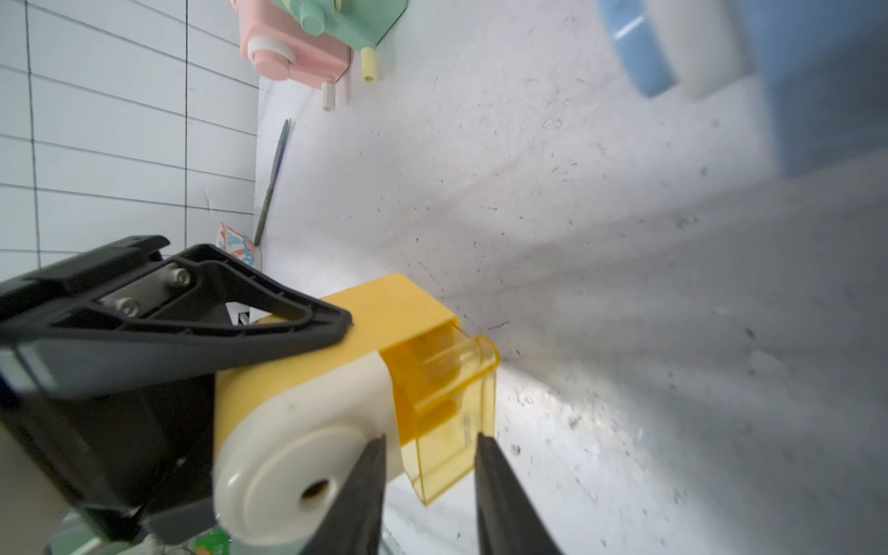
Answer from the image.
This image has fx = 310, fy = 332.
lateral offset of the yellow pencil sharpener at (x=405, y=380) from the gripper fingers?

0.9 cm to the left

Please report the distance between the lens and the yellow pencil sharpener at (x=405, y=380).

9.6 cm

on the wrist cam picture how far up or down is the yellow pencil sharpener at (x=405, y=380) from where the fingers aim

1.9 cm up

